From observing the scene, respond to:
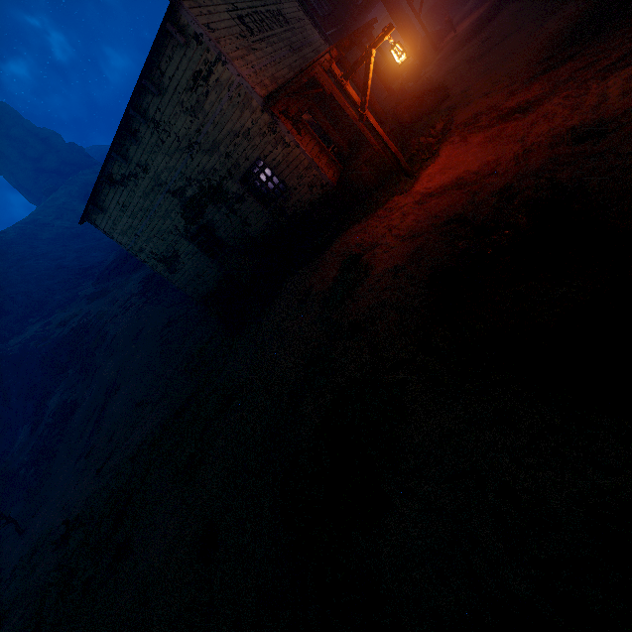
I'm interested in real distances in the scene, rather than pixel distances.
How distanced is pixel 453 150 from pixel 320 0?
1778 centimetres

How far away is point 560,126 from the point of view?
17.8 ft

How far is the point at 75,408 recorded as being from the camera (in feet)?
79.2

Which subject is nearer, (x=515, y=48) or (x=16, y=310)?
(x=515, y=48)

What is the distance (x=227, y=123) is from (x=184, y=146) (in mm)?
1953

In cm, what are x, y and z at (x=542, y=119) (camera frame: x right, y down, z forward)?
(427, -371, 600)

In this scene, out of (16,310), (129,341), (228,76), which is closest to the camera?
(228,76)

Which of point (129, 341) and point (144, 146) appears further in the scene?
point (129, 341)

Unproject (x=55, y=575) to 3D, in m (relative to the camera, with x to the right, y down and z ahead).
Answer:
(-6.75, 6.73, 8.21)

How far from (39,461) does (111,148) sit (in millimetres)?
24246

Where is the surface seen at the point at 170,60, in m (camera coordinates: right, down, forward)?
(-4.19, -7.35, 9.14)

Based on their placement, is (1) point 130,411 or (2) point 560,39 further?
(1) point 130,411

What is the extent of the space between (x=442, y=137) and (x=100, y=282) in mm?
41239

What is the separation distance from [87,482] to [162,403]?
4425 millimetres

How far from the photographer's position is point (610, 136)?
4.43 m

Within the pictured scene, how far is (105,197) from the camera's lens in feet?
43.6

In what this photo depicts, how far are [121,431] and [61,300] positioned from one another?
32.7m

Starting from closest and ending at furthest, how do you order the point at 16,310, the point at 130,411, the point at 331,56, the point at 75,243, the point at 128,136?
the point at 331,56, the point at 128,136, the point at 130,411, the point at 16,310, the point at 75,243

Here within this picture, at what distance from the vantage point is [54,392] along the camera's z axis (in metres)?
26.9

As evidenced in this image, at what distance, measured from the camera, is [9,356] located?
31268 millimetres

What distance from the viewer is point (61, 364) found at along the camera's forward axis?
93.4 feet

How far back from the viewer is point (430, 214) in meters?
6.75

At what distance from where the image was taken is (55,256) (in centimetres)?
4709
